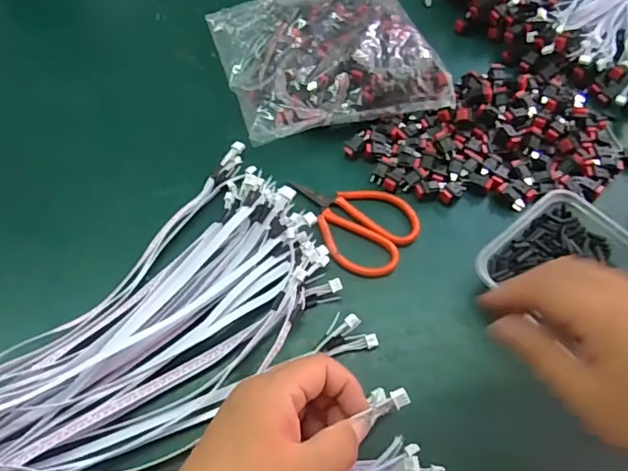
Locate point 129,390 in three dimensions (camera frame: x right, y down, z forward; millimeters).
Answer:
(-125, 105, 335)

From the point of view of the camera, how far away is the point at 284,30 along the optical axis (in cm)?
45.4

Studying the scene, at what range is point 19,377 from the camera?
32.9 centimetres

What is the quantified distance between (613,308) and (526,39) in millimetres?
354

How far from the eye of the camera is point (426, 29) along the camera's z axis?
541 mm

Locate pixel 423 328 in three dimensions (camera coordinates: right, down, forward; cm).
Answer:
(8.1, 6.9, 36.9)

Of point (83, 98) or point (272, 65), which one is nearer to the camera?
point (272, 65)

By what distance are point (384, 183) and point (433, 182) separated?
0.041 m

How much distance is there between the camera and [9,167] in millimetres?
451

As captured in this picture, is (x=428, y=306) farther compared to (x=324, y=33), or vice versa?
(x=324, y=33)

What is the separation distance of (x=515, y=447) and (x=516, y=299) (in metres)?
0.133

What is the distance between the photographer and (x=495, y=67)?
0.487 meters

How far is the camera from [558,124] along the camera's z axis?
17.23 inches

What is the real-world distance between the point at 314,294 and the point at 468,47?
32.7cm

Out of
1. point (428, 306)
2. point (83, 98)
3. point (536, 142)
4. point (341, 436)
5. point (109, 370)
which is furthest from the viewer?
point (83, 98)

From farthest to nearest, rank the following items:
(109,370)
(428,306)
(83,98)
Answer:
(83,98) > (428,306) > (109,370)

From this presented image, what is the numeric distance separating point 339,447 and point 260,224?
7.23 inches

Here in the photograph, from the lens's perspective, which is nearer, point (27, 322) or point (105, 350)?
point (105, 350)

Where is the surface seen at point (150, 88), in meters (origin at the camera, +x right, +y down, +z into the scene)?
(-0.168, -0.150, 0.506)

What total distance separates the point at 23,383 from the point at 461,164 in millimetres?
371

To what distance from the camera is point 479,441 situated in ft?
1.078

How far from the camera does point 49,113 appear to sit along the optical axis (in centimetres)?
48.8

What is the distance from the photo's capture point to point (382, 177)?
0.427 m
